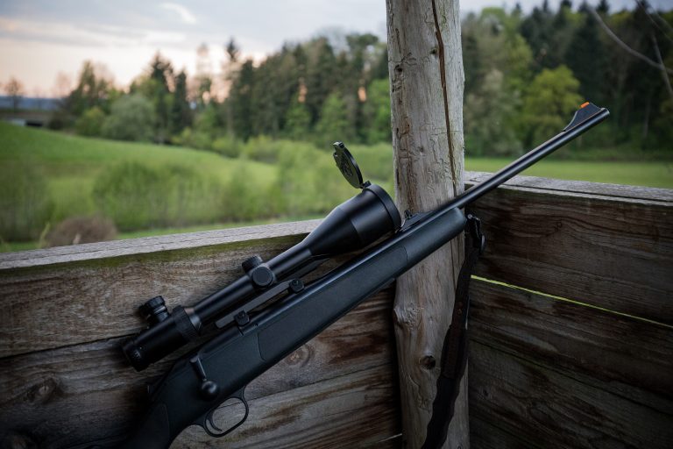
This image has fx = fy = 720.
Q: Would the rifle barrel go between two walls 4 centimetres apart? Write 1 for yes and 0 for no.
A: 1
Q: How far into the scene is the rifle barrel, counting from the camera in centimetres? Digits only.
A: 94.7
